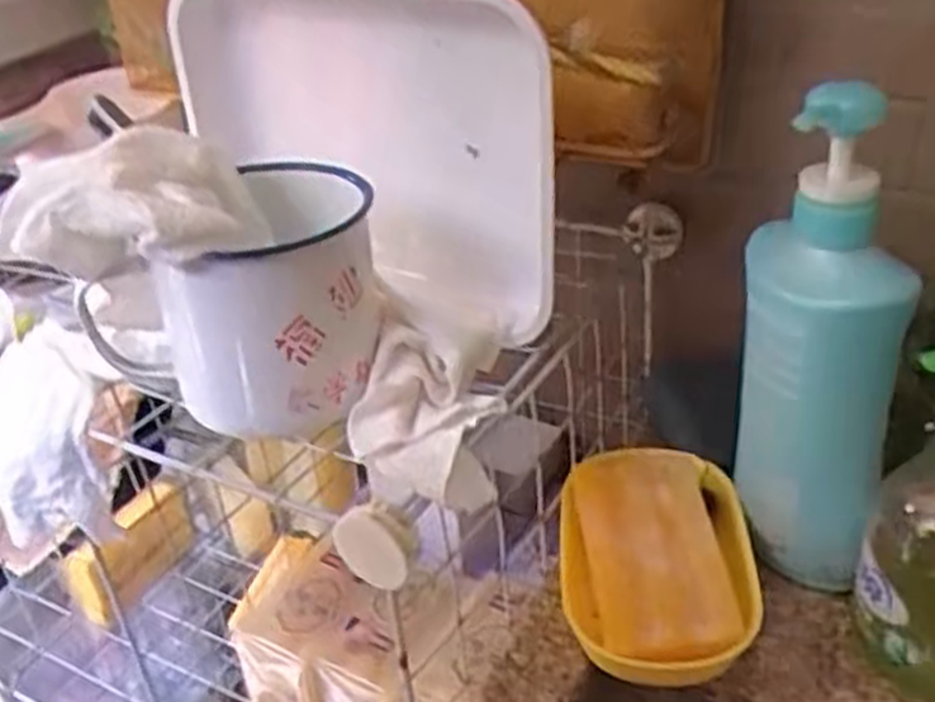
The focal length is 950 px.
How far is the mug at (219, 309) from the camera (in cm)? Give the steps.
Edges: (75, 303), (380, 303)
Real size: about 14.8 cm
Apparent size = 380 - 75 = 305 px
Distance from the camera = focal length * real size / apparent size = 950 * 14.8 / 305 = 46.1 cm
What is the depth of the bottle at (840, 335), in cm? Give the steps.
Edges: (840, 81), (818, 588)
Real size: about 24.4 cm
Apparent size = sqrt((840 - 818)^2 + (588 - 81)^2) = 507 px
Distance from the camera = focal length * real size / apparent size = 950 * 24.4 / 507 = 45.7 cm
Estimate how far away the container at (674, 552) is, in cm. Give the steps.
Edges: (660, 449), (660, 686)
Real size: about 12.4 cm
Apparent size = 686 - 449 = 237 px
Distance from the camera = focal length * real size / apparent size = 950 * 12.4 / 237 = 49.7 cm
